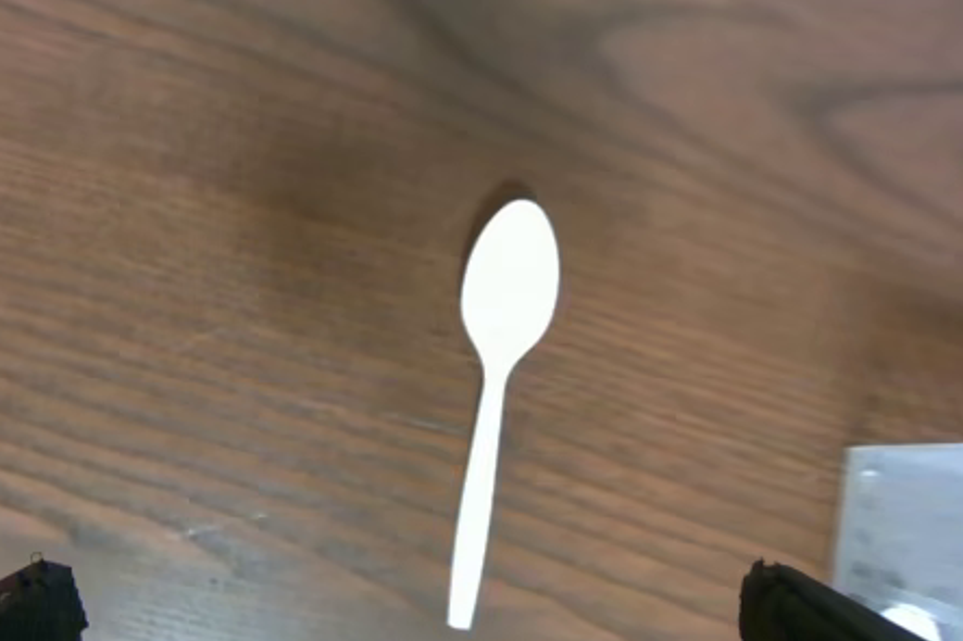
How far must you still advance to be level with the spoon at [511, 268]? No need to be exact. 207 millimetres
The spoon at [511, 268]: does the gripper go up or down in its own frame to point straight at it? down
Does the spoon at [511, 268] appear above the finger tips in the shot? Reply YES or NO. YES
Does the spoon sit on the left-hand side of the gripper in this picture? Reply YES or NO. NO
